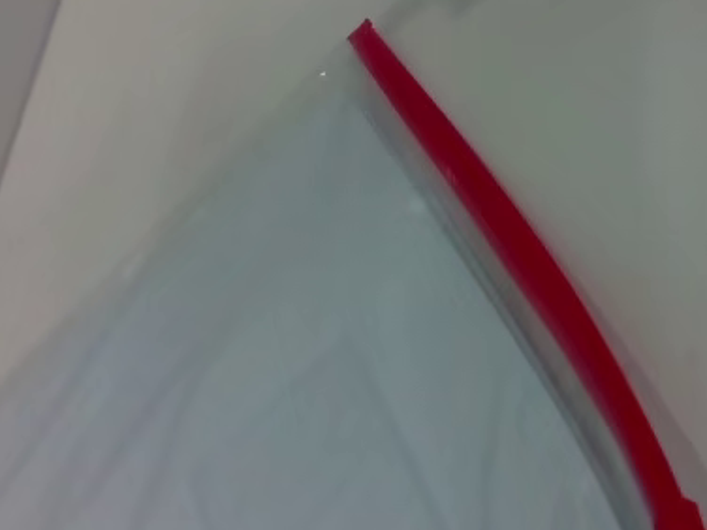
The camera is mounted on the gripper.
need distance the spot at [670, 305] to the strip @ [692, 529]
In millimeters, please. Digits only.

52

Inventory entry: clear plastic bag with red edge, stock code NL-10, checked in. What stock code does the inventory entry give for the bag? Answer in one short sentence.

The stock code is NL-10.

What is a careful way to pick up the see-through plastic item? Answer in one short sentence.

Pinch it gently by its edge and lift slowly, since thin plastic can crease or tear.

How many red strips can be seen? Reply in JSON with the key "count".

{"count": 1}

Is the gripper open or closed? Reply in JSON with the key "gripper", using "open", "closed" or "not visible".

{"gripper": "not visible"}

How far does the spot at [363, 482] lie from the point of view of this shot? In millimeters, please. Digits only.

304

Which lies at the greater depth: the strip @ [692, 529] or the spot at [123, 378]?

spot at [123, 378]

